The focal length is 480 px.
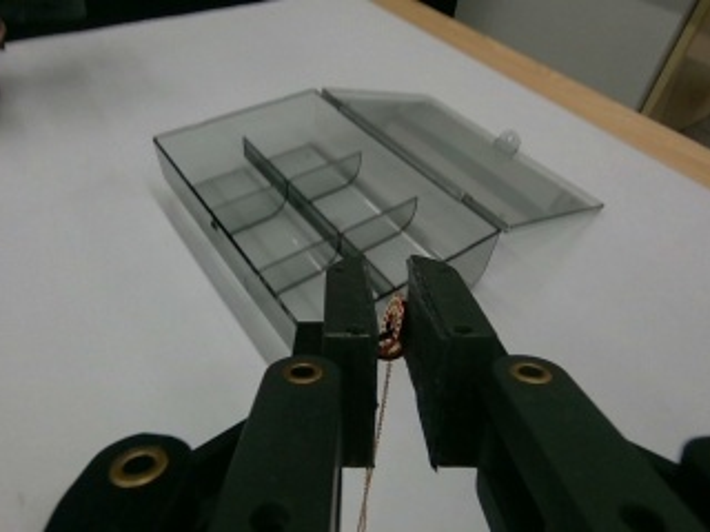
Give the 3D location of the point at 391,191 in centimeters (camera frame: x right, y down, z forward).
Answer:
(2.4, -4.9, 32.0)

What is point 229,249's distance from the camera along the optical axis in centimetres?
25.1

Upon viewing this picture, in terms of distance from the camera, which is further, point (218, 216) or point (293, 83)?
point (293, 83)

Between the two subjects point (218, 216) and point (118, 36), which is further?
point (118, 36)

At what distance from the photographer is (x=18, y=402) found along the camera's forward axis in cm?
22.2

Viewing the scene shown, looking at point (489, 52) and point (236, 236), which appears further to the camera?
point (489, 52)

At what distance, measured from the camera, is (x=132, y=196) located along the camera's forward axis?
1.069 ft

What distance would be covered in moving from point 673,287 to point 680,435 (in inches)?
3.98

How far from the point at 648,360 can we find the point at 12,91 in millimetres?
521

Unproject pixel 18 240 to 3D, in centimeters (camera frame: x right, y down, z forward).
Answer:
(-20.8, -1.6, 29.2)

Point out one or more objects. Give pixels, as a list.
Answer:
- thin chain (389, 333)

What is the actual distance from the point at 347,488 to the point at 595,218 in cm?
24.7

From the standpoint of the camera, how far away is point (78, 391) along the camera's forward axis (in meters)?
0.227

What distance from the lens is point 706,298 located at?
28.9 centimetres

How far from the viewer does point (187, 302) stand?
0.266 metres

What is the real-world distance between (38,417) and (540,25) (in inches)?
63.70

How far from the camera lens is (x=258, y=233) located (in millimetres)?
304

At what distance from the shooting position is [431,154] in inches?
14.73
